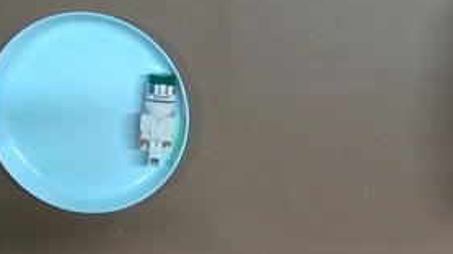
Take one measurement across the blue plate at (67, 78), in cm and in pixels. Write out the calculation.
Real size ≈ 18.3 cm
Opposite edges: (86, 13), (86, 212)
Size in the image = 212 - 13 = 199 px
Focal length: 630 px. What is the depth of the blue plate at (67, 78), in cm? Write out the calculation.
Depth = focal length × real size / size in the image = 630 × 18.3 / 199 = 57.9 cm
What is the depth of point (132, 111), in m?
0.58
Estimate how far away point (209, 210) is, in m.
0.62
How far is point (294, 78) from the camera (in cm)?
57.9
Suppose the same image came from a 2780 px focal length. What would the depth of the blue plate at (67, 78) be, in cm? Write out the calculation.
Depth = focal length × real size / size in the image = 2780 × 18.3 / 199 = 255.6 cm
